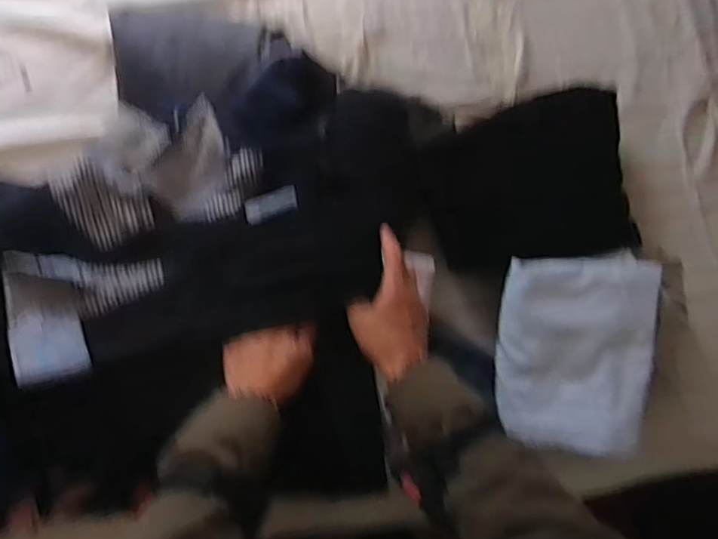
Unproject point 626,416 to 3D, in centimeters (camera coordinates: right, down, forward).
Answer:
(37.7, 20.7, 74.9)

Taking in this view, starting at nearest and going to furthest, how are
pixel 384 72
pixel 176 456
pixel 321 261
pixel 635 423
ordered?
pixel 176 456 → pixel 321 261 → pixel 635 423 → pixel 384 72

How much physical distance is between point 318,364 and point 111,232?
0.958ft

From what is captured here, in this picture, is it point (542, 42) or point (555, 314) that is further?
point (542, 42)

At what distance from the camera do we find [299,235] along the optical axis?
26.59 inches

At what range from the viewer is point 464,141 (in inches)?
30.39

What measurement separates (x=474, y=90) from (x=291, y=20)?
327 millimetres

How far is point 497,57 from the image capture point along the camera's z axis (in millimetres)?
916

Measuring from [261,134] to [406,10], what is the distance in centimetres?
39.4

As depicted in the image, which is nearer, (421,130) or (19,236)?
(19,236)

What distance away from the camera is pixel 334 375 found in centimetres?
64.5

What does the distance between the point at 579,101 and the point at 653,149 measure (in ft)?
0.836

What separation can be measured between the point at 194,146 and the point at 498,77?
522mm

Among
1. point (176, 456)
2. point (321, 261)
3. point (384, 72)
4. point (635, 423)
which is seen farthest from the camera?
point (384, 72)

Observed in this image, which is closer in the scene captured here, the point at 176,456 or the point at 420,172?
the point at 176,456

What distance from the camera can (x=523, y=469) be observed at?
17.56 inches

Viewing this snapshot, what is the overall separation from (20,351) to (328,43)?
2.069 ft

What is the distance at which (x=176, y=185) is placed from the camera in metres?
0.690

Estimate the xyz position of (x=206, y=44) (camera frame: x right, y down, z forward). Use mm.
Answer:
(-208, -308, 753)

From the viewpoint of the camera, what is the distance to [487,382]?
0.810 meters

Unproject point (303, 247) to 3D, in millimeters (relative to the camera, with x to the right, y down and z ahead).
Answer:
(-68, -26, 672)

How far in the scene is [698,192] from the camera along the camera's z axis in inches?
34.85

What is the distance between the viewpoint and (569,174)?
76.5 centimetres
